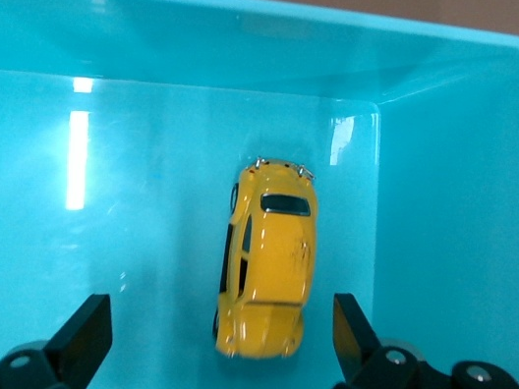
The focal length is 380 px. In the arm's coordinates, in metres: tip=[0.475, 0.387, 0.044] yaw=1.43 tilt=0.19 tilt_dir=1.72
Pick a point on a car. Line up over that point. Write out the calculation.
Car: pixel (268, 261)
Spot straight below the gripper: (213, 269)
Gap right in the picture ≈ 0.022 m
Gap up in the picture ≈ 0.013 m
Picture right, in the arm's axes = (cos(yaw), sin(yaw)) = (cos(1.43), sin(1.43)) = (0.140, 0.990)
Picture up, in the arm's axes = (-sin(yaw), cos(yaw)) = (-0.990, 0.140)
Move = gap right × picture right + gap up × picture up = 0.022 × (0.140, 0.990) + 0.013 × (-0.990, 0.140) = (-0.010, 0.024) m
New position = tip + move = (0.475, 0.387) + (-0.010, 0.024) = (0.465, 0.411) m
Distance to move = √((-0.010)² + 0.024²) = 0.026 m
Lined up to begin with (within 0.02 m)? 0.026 ≥ 0.02, so no
